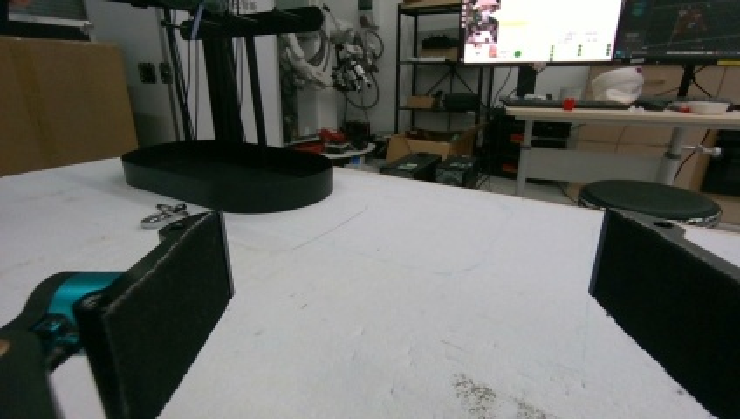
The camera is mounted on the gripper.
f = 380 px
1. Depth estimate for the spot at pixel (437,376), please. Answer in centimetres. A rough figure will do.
18
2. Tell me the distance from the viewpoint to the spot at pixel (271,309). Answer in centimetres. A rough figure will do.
22
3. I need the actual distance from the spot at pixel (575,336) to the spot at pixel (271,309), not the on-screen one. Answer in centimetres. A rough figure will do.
17
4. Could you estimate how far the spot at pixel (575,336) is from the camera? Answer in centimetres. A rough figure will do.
20
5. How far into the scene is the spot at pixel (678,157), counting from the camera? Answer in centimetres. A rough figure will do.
151
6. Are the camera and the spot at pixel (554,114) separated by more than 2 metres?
No.
